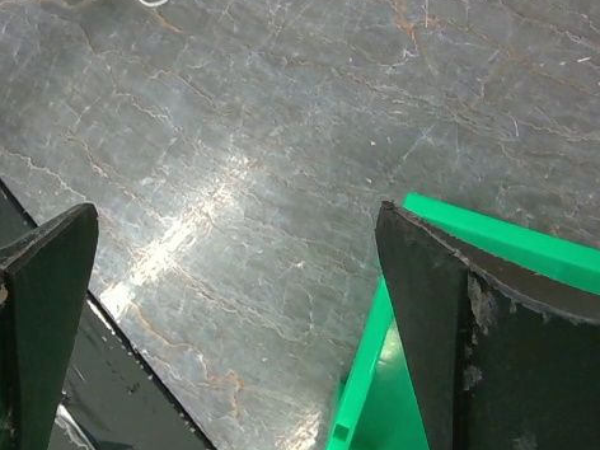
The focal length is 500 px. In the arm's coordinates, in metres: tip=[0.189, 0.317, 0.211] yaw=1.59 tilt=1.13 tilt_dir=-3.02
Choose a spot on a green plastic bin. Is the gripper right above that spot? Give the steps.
Green plastic bin: pixel (378, 422)
Spot straight below the gripper: (295, 249)
Error right in the picture ≈ 0.048 m
Error up in the picture ≈ -0.107 m
Picture right, in the arm's axes = (cos(yaw), sin(yaw)) = (cos(1.59), sin(1.59)) = (-0.019, 1.000)
Picture up, in the arm's axes = (-sin(yaw), cos(yaw)) = (-1.000, -0.019)
Move = error right × picture right + error up × picture up = 0.048 × (-0.019, 1.000) + (-0.107) × (-1.000, -0.019) = (0.106, 0.050) m
Goal = tip + move = (0.189, 0.317) + (0.106, 0.050) = (0.295, 0.367) m
Distance to move = √(0.106² + 0.050²) = 0.117 m
Lined up (within 0.02 m)? 0.117 ≥ 0.02, so no
